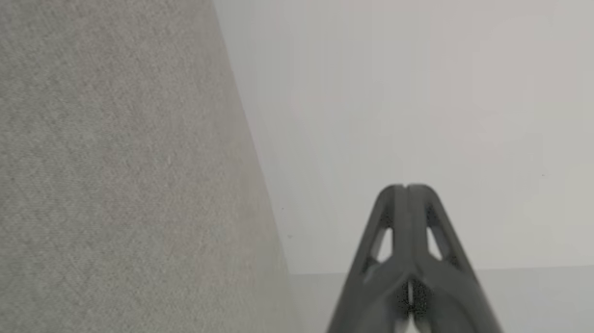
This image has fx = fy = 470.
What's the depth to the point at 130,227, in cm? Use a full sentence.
Looking through the camera, the point at 130,227 is about 27.0 centimetres away.

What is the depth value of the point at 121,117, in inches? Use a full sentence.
The camera sees the point at 121,117 at a depth of 10.4 inches.

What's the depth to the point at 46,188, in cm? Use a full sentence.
In camera coordinates, the point at 46,188 has a depth of 21.6 centimetres.

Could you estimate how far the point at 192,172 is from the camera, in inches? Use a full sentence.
The range from the camera to the point at 192,172 is 13.3 inches.

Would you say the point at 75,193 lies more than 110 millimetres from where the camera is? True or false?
true

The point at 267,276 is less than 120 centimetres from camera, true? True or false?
true

